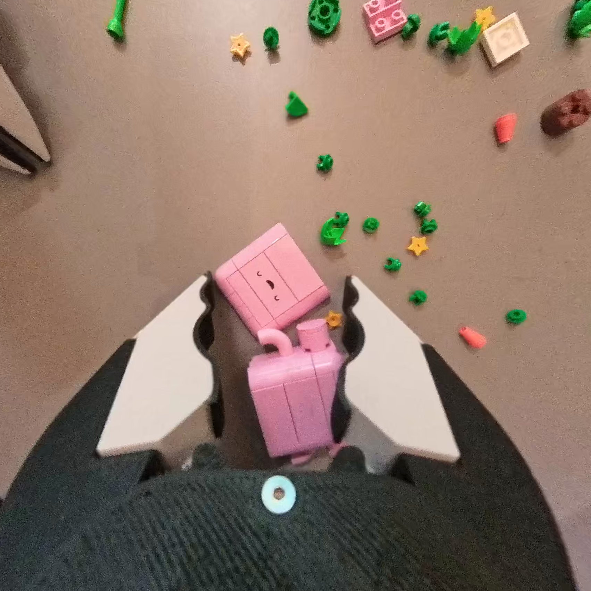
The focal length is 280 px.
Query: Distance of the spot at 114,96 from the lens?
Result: 14.3 cm
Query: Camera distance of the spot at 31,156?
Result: 14.5 cm
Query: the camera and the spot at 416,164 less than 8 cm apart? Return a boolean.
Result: false
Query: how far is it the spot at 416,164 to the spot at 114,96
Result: 16.2 cm
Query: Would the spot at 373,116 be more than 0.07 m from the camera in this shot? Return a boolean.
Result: true
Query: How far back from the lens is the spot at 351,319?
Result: 10.6 cm
